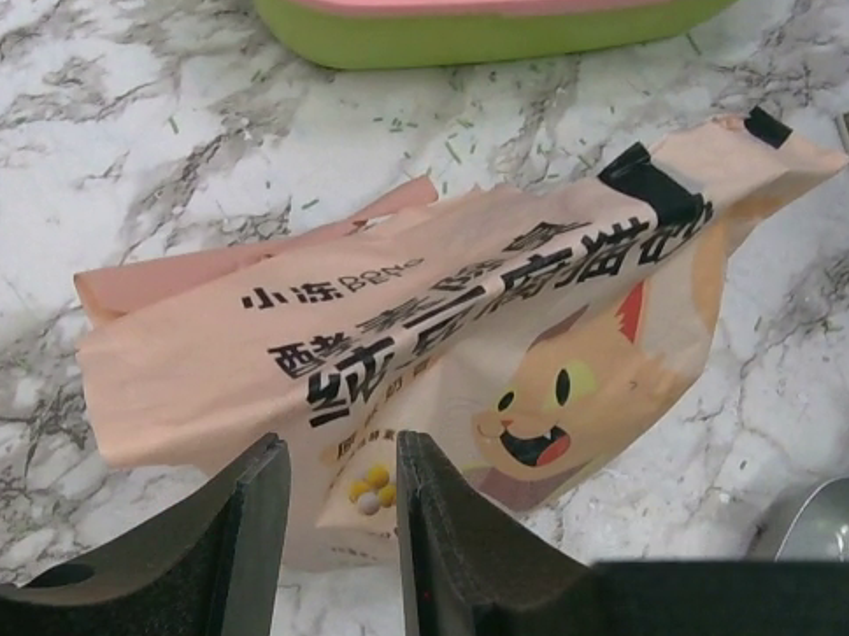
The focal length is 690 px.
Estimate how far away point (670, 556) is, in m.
0.355
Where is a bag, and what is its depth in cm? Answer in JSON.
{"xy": [511, 325], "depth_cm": 22.7}
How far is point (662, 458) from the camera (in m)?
0.370
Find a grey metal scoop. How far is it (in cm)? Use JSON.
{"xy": [846, 519], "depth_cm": 35.8}
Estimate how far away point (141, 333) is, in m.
0.193
